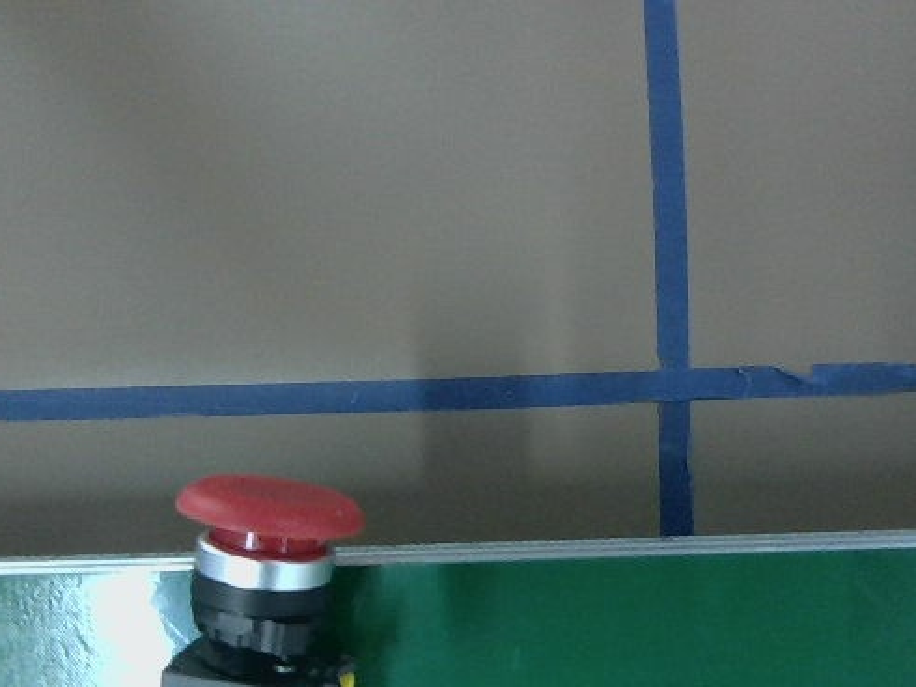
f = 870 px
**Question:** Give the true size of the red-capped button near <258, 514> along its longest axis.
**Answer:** 1.7in

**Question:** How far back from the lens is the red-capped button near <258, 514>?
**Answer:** 7.6in

